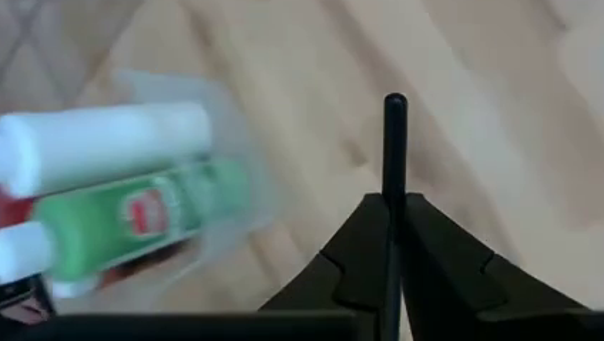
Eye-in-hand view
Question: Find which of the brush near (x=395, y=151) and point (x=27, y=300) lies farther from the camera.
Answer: point (x=27, y=300)

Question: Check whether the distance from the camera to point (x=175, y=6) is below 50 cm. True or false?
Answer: true

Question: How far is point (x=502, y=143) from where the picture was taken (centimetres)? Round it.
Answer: 25 cm

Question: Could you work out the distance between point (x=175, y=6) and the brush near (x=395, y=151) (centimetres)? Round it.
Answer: 33 cm

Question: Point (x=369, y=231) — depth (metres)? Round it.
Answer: 0.08 m

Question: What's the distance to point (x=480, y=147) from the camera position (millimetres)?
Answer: 261 mm

